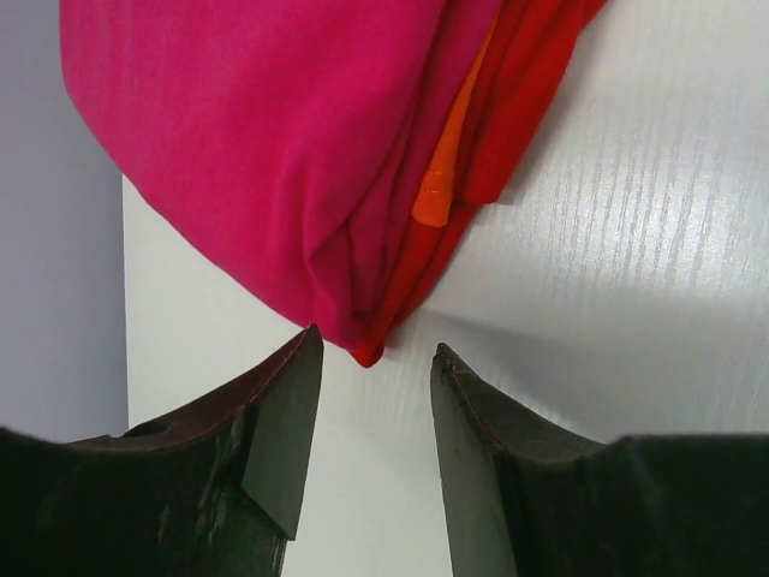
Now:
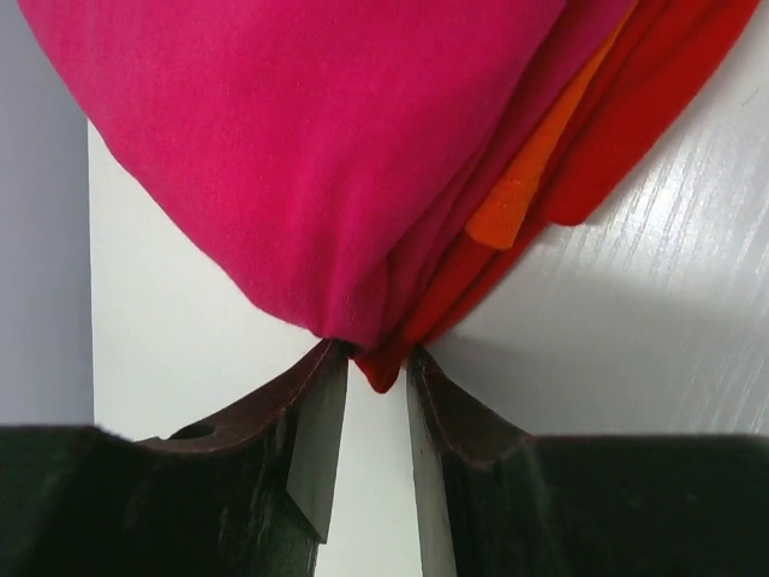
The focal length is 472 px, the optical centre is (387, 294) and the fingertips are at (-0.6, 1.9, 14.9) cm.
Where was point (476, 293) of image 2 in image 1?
[434, 272]
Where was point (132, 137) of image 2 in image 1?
[159, 183]
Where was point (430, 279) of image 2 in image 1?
[394, 263]
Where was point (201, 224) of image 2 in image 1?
[212, 240]
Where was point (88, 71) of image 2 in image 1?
[125, 139]
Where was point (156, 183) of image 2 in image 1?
[177, 215]
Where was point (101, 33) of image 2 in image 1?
[133, 107]
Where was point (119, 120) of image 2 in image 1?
[149, 171]
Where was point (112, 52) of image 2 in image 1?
[142, 120]
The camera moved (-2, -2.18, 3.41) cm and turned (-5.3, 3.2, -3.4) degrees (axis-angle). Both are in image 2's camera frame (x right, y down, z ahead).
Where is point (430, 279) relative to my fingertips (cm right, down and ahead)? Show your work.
Same point in image 1: (394, 263)
Lens distortion: small
Corrected for the turn = (394, 263) rotated by (5.3, -3.2, 3.4) degrees = (371, 218)
Disparity in y = 218 − 279 = -61 px
Pixels from centre = 218 − 294 = -76 px
Depth = (focal length × move down − pixels from centre × move ahead) ÷ disparity = (472 × (-2.18) − (-76) × 3.41) ÷ (-61) = (-1028.96 − (-259.16)) ÷ (-61) = -769.8 ÷ (-61) = 12.6 cm
Right of the camera = (x − centre x) × depth ÷ focal length = (430 − 387) × 12.6 ÷ 472 = 1.1 cm
Down from the camera = (y − centre y) × depth ÷ focal length = (279 − 294) × 12.6 ÷ 472 = -0.4 cm
Offset = (right, down, depth) − fingertips = (1.1, -0.4, 12.6) − (-0.6, 1.9, 14.9) = (1.7, -2.3, -2.3) cm
If I closed now, would that point be between the fingertips? no
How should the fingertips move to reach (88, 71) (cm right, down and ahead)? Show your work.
Same point in image 1: (125, 139)
Lens distortion: small
Corrected for the turn = (125, 139) rotated by (5.3, -3.2, 3.4) degrees = (90, 65)
Disparity in y = 65 − 71 = -6 px, too small to triangulate
Estimated depth ≈ 13.8 cm
Right of the camera ≈ -8.9 cm
Down from the camera ≈ -6.6 cm
Offset = (right, down, depth) − fingertips = (-8.9, -6.6, 13.8) − (-0.6, 1.9, 14.9) = (-8.3, -8.5, -1.1) cm
If I closed now, would that point be between the fingertips? no
